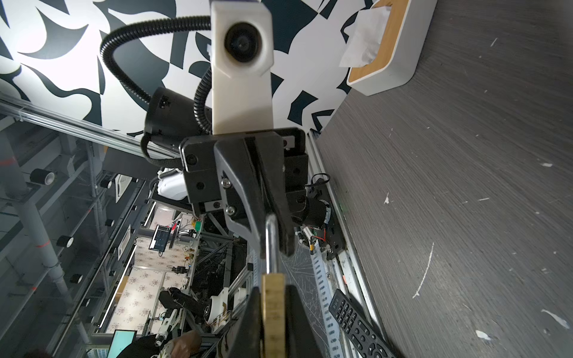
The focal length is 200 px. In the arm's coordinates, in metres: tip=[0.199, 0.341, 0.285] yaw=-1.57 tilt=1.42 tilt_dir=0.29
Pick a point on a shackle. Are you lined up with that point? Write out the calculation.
Shackle: at (272, 263)
Going straight down, the gripper lands at: (529, 340)
Error right in the image: about 0.023 m (measured parallel to the ground, though from here the point appears left of the landing spot)
Error up in the image: about 0.003 m
Image right, in the arm's axes = (cos(yaw), sin(yaw)) = (cos(-1.57), sin(-1.57)) = (0.001, -1.000)
Image up, in the arm's axes = (-sin(yaw), cos(yaw)) = (1.000, 0.001)
Move = error right * image right + error up * image up = 0.023 * (0.001, -1.000) + 0.003 * (1.000, 0.001) = (0.003, -0.023) m
Target = tip + move = (0.199, 0.341) + (0.003, -0.023) = (0.202, 0.318) m
Length of the move = sqrt(0.003^2 + (-0.023)^2) = 0.023 m
Lined up (within 0.02 m)? 0.023 >= 0.02, so no
